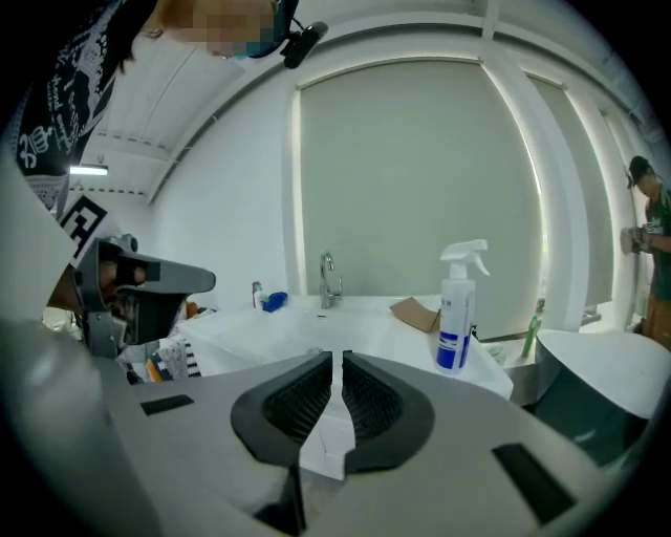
### For my depth test, please say which of the spray bottle @ (456, 316) and pixel (241, 336) is the farther object.
Pixel (241, 336)

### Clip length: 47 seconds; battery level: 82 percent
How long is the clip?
The clip is 47 seconds long.

### What depth does the camera see pixel (214, 186) at?
43.1 in

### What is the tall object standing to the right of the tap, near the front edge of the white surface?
It is a white spray bottle with a blue label.

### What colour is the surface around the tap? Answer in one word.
White

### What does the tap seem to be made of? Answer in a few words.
Shiny, silvery metal

